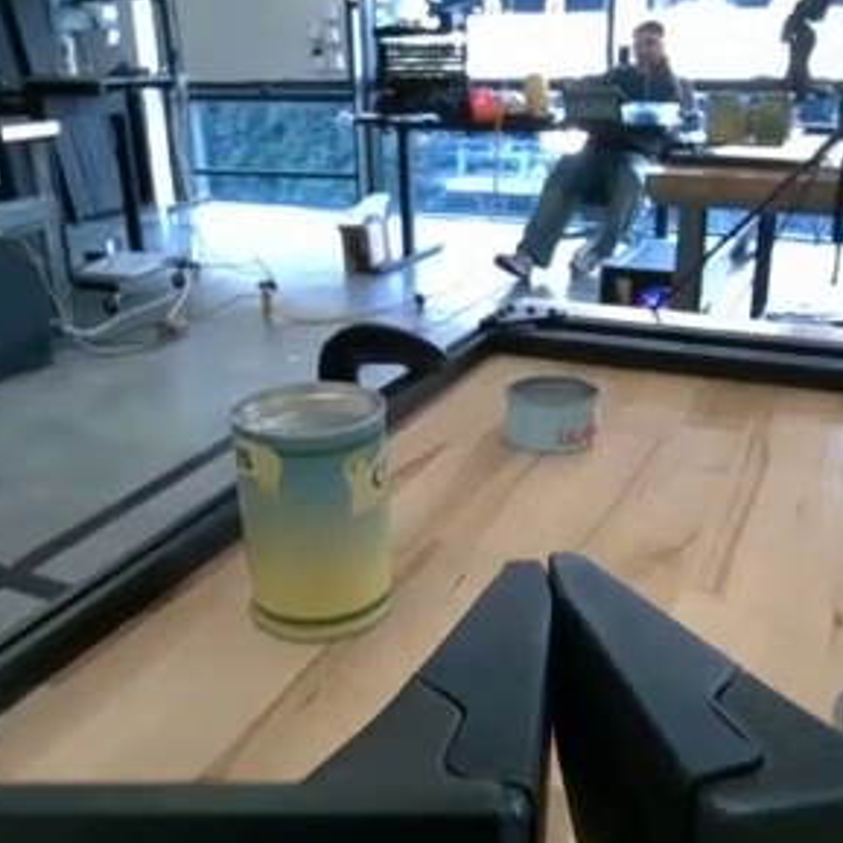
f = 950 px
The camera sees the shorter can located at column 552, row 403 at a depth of 62.2 cm.
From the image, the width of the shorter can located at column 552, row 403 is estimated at 5.9 cm.
